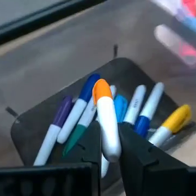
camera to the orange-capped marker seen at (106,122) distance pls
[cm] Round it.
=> The camera is 10 cm from the orange-capped marker seen at (106,122).
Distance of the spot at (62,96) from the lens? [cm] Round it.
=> 22 cm, roughly.
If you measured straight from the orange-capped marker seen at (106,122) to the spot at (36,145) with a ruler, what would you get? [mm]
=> It's about 120 mm.
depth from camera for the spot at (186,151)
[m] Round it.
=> 0.19 m or so.
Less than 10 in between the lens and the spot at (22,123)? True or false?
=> True
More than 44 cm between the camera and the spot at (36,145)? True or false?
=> False
